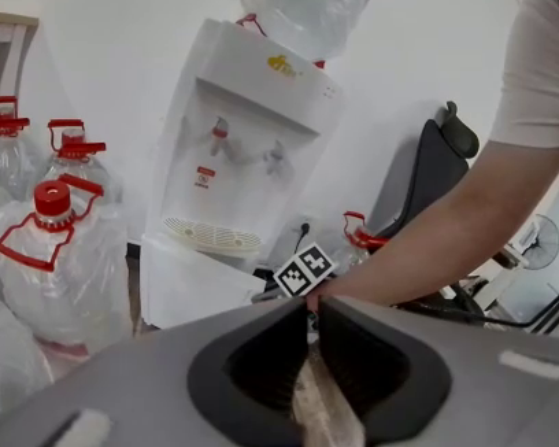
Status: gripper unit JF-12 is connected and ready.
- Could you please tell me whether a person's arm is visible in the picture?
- Yes, it is.
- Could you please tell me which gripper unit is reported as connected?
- Unit JF-12.
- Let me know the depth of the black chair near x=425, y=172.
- Looking through the camera, the black chair near x=425, y=172 is about 67.2 cm away.
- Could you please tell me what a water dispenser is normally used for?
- It is normally used for serving drinking water.
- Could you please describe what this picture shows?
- A tilted view past black gripper jaws shows a white water dispenser, large clear plastic bottles with red caps and handles, a dark chair, and a person's arm reaching in near a black-and-white marker.
